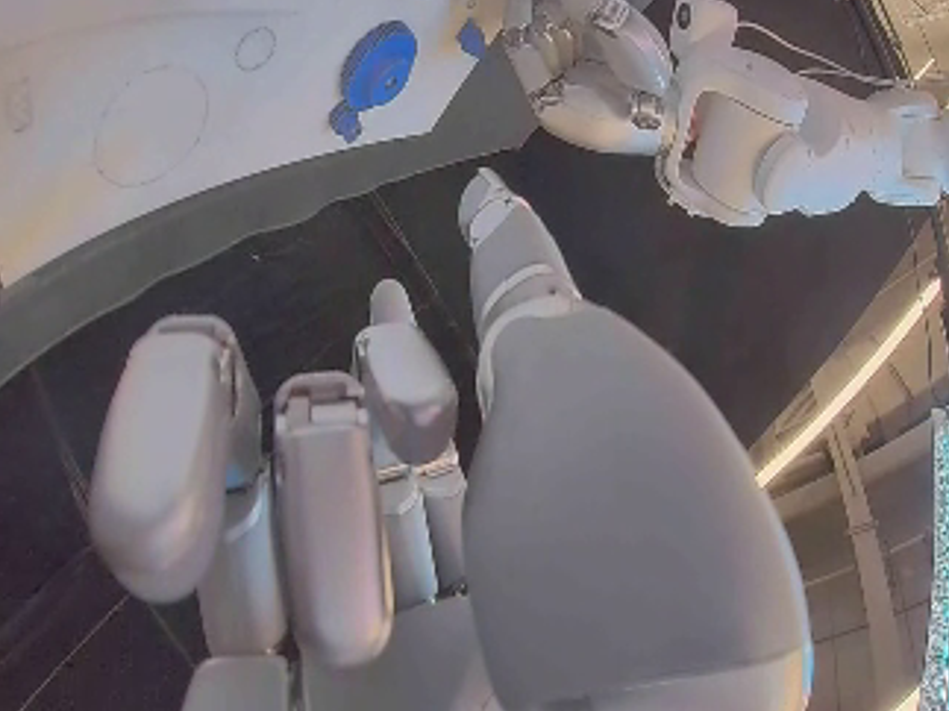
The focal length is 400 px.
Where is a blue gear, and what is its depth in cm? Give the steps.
Position in the image: (374, 71)
Edge pixels: (345, 102), (412, 35)
Size in the image = √((412 - 345)² + (102 - 35)²) = 95 px
True size ≈ 6.0 cm
Distance from the camera = focal length · true size / size in the image = 400 · 6.0 / 95 = 25.3 cm
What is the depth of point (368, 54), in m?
0.224
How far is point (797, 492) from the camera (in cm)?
248.5
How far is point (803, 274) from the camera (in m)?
1.039
